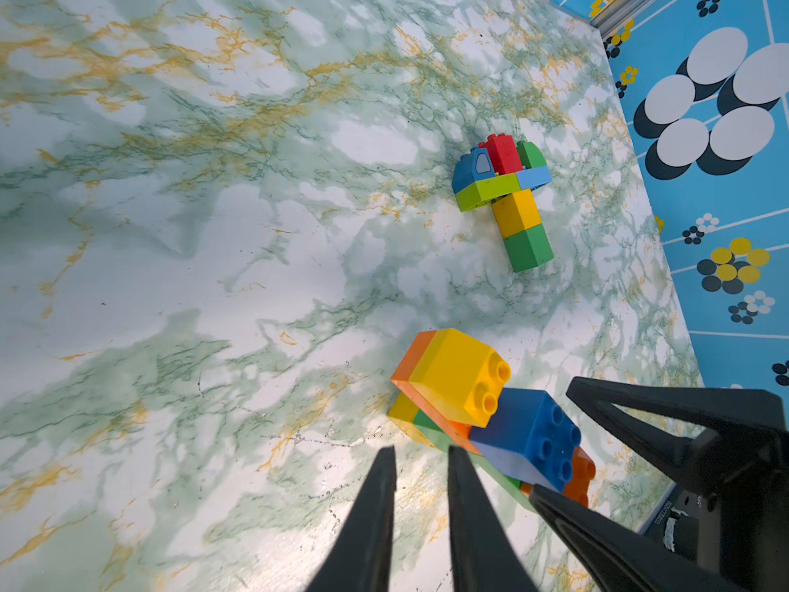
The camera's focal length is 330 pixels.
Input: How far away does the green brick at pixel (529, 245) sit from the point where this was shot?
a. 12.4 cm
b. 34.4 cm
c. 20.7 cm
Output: b.
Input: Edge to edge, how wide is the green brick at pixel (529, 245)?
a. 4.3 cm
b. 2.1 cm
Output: a.
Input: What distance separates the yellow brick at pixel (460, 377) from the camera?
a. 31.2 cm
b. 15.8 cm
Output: b.
